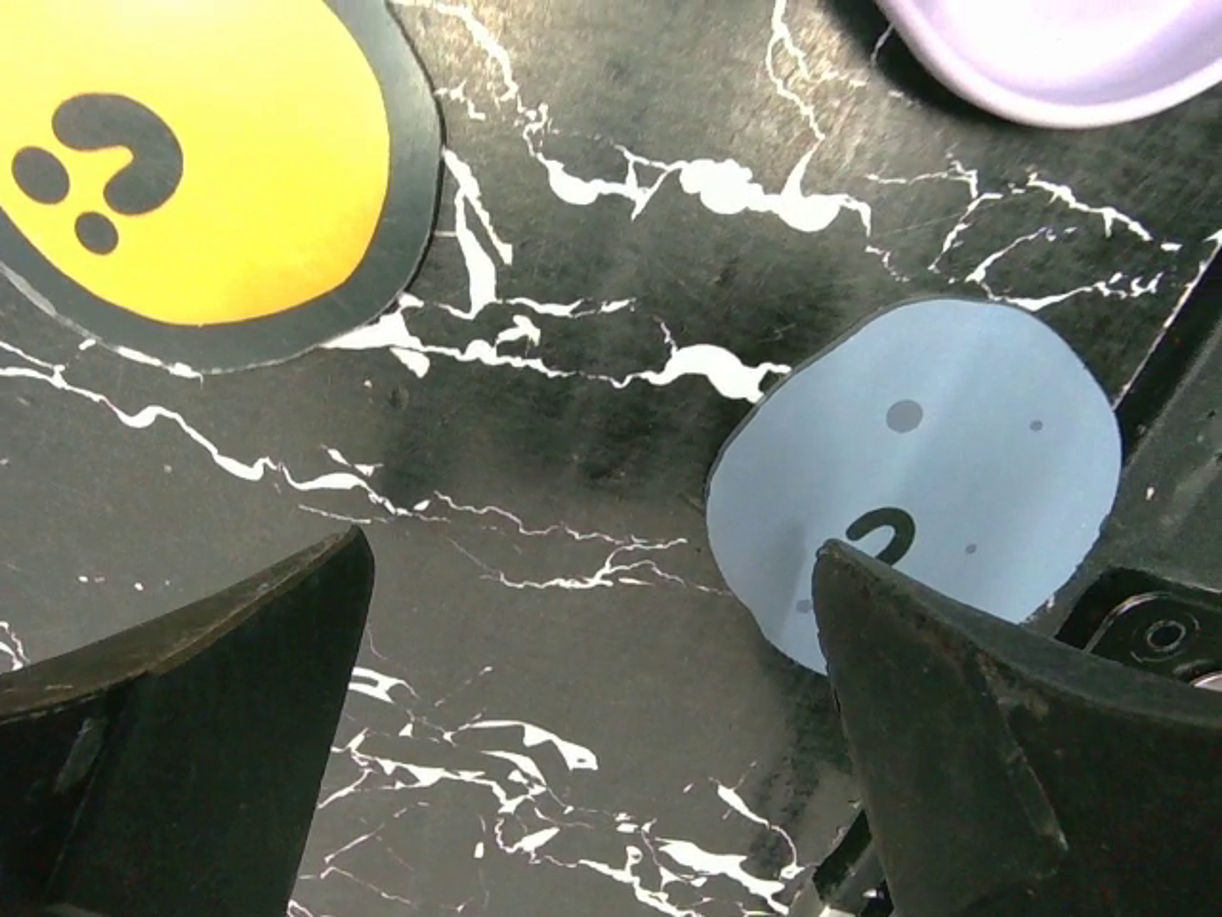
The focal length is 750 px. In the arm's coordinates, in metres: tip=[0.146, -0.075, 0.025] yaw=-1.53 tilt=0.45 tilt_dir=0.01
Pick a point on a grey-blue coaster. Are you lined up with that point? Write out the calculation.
Grey-blue coaster: at (944, 440)
Spot straight below the gripper: (588, 527)
Gap right in the image ~ 0.071 m
Gap up in the image ~ 0.021 m
Image right, in the arm's axes = (cos(yaw), sin(yaw)) = (cos(-1.53), sin(-1.53)) = (0.041, -0.999)
Image up, in the arm's axes = (-sin(yaw), cos(yaw)) = (0.999, 0.041)
Move = gap right * image right + gap up * image up = 0.071 * (0.041, -0.999) + 0.021 * (0.999, 0.041) = (0.024, -0.070) m
New position = tip + move = (0.146, -0.075) + (0.024, -0.070) = (0.170, -0.145) m
Distance to move = sqrt(0.024**2 + (-0.070)**2) = 0.074 m
Lined up (within 0.02 m)? 0.074 >= 0.02, so no
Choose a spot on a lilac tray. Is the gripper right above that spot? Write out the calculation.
Lilac tray: at (1037, 62)
Spot straight below the gripper: (588, 527)
Gap right in the image ~ 0.072 m
Gap up in the image ~ 0.088 m
Image right, in the arm's axes = (cos(yaw), sin(yaw)) = (cos(-1.53), sin(-1.53)) = (0.041, -0.999)
Image up, in the arm's axes = (-sin(yaw), cos(yaw)) = (0.999, 0.041)
Move = gap right * image right + gap up * image up = 0.072 * (0.041, -0.999) + 0.088 * (0.999, 0.041) = (0.091, -0.068) m
New position = tip + move = (0.146, -0.075) + (0.091, -0.068) = (0.237, -0.143) m
Distance to move = sqrt(0.091**2 + (-0.068)**2) = 0.114 m
Lined up (within 0.02 m)? 0.114 >= 0.02, so no
